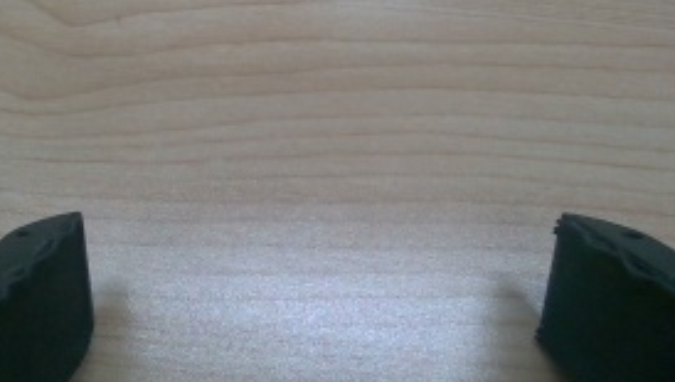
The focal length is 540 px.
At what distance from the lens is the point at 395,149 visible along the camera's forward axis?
12.5 cm

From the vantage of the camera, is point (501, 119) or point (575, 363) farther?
point (501, 119)

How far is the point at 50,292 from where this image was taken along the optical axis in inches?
2.78

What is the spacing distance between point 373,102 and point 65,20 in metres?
0.083

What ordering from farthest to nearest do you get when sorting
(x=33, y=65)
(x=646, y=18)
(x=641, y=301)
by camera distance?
(x=646, y=18)
(x=33, y=65)
(x=641, y=301)

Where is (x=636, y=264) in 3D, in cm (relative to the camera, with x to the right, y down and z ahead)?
(3.9, 1.0, 7.5)

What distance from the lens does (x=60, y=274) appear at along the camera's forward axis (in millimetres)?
73

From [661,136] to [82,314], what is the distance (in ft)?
0.432

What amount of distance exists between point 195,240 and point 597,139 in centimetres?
9.5

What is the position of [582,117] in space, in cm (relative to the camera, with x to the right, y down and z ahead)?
(5.7, -1.7, 13.6)

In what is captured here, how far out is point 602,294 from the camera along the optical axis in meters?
0.079

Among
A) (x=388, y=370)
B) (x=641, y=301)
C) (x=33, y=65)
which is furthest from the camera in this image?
(x=33, y=65)

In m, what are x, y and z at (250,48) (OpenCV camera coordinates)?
(-0.023, -0.036, 0.136)

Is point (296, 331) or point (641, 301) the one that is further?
point (296, 331)

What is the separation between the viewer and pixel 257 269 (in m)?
0.107

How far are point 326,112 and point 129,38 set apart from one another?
55 mm

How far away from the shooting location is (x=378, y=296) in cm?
10.7

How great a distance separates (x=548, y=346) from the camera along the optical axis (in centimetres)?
10.3

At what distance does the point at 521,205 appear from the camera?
0.121 meters

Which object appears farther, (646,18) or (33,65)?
(646,18)

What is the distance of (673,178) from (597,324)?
2.59 inches

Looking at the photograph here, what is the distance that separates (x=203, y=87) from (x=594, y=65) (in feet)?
0.323

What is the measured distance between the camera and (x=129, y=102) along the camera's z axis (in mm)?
123
